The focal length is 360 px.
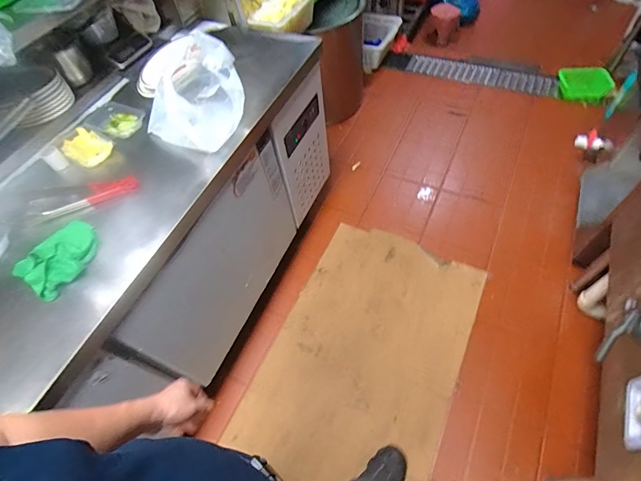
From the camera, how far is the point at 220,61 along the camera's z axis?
2.856 ft

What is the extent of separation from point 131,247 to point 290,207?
0.622 m

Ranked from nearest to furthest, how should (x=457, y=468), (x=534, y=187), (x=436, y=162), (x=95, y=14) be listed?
(x=95, y=14) < (x=457, y=468) < (x=534, y=187) < (x=436, y=162)

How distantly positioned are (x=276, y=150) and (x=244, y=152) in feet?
0.661

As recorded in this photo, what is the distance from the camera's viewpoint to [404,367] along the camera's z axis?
4.379ft

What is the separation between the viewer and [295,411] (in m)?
1.290

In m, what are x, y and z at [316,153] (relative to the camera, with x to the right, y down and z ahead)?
(-0.017, -0.354, 1.458)

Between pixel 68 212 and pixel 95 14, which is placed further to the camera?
pixel 95 14

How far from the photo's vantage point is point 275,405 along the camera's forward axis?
1.302 metres

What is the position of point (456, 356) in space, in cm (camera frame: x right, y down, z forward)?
(50.8, 43.4, 133.8)

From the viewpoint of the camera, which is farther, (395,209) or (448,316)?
(395,209)

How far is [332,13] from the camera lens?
70.35 inches

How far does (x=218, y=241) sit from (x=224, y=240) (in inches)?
0.95

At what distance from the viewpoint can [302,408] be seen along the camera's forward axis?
1.294 meters

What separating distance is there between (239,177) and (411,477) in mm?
1076

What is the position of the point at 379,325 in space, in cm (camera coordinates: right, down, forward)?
(23.6, 34.1, 142.9)

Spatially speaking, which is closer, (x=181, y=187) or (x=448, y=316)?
(x=181, y=187)

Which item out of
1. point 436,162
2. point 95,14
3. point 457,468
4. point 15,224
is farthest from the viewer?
point 436,162

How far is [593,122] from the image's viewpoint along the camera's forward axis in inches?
75.94

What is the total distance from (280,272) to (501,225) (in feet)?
3.397

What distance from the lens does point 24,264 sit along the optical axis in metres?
0.761

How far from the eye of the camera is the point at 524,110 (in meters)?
2.121

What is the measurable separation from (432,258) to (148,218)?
3.789 ft
